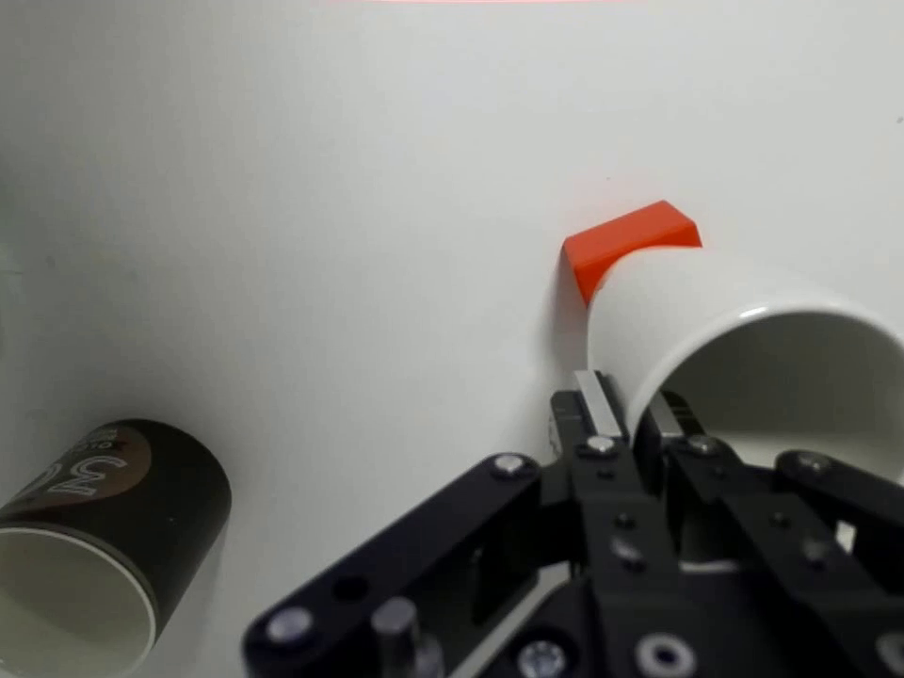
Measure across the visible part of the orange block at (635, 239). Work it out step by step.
Actual span ≈ 4.8 cm
Edge pixels: (573, 273), (683, 215)
Apparent span = √((683 - 573)² + (273 - 215)²) = 124 px
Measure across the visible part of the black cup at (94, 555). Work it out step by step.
Actual span ≈ 8.2 cm
Edge pixels: (6, 504), (176, 603)
Apparent span = √((176 - 6)² + (603 - 504)²) = 197 px
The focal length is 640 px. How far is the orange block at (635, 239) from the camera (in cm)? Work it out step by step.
Distance from the camera = focal length · actual span / apparent span = 640 · 4.8 / 124 = 24.8 cm
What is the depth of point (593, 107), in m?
0.28
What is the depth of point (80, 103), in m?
0.28
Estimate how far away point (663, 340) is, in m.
0.15
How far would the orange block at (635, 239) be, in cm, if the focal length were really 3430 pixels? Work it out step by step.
Distance from the camera = focal length · actual span / apparent span = 3430 · 4.8 / 124 = 132.8 cm
